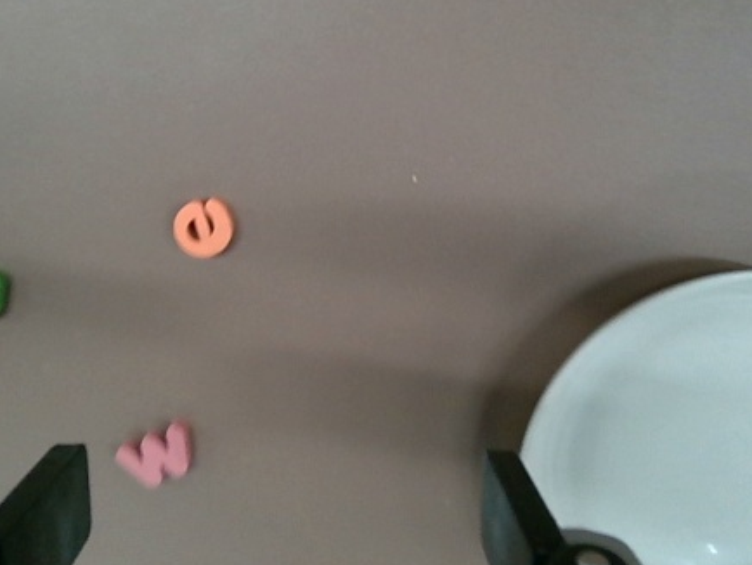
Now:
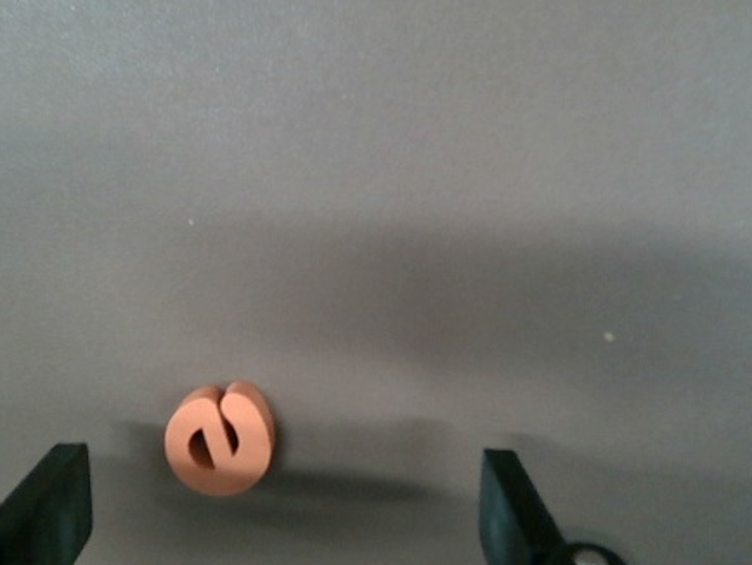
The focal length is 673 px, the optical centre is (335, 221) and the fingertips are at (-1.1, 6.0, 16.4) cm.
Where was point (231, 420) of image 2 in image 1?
[212, 216]
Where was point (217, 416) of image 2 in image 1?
[202, 212]
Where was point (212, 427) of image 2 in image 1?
[199, 218]
